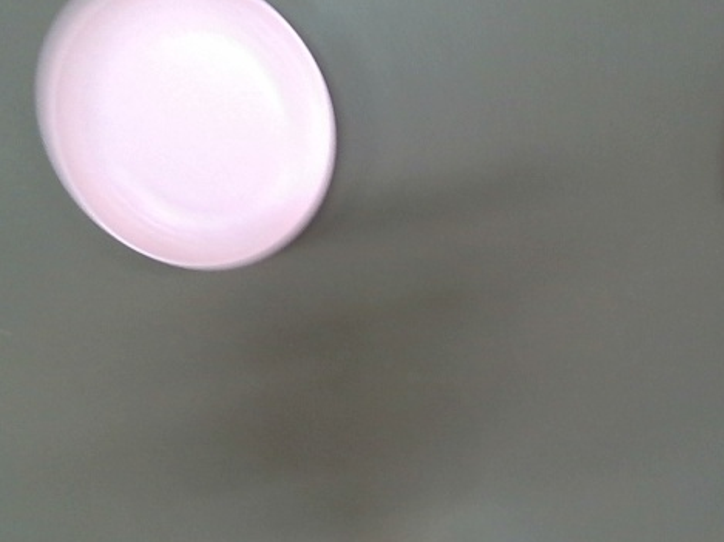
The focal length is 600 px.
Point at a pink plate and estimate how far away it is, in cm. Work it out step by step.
Position in the image: (186, 113)
Edges: (88, 213), (282, 19)
Span in pixels = sqrt((282 - 88)^2 + (213 - 19)^2) = 274 px
True span ≈ 19.4 cm
Distance from the camera = focal length * true span / span in pixels = 600 * 19.4 / 274 = 42.5 cm
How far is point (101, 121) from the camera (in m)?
0.42
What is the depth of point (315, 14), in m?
0.41
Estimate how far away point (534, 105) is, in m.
0.45
